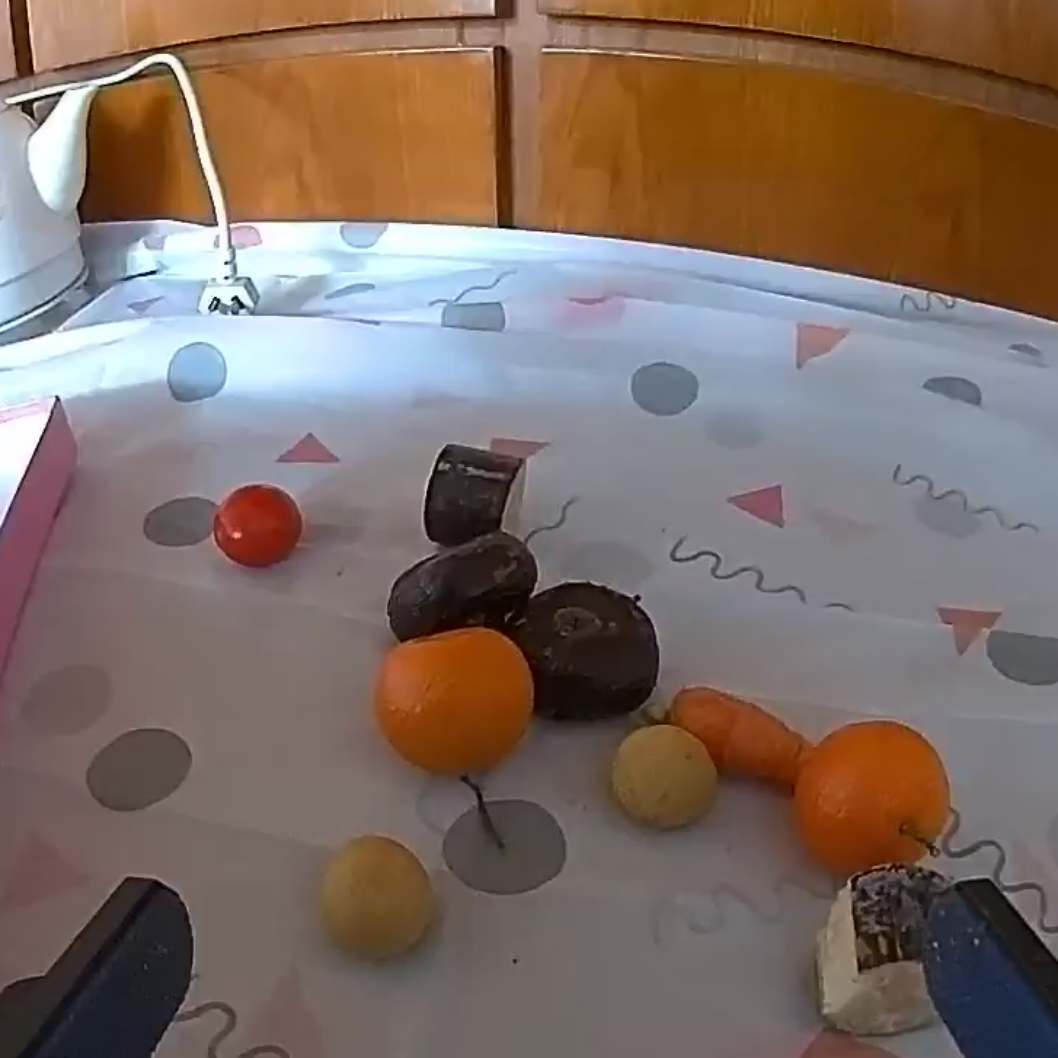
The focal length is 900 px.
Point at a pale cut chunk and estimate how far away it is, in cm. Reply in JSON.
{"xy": [875, 951], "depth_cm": 16.4}
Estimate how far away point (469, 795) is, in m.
0.227
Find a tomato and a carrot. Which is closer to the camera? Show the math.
Tomato: at (259, 524), depth ≈ 28.6 cm
Carrot: at (737, 735), depth ≈ 22.9 cm
Comparison: 22.9 < 28.6
Closer to the camera: carrot
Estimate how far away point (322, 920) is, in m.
0.187
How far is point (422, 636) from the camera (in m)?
0.232
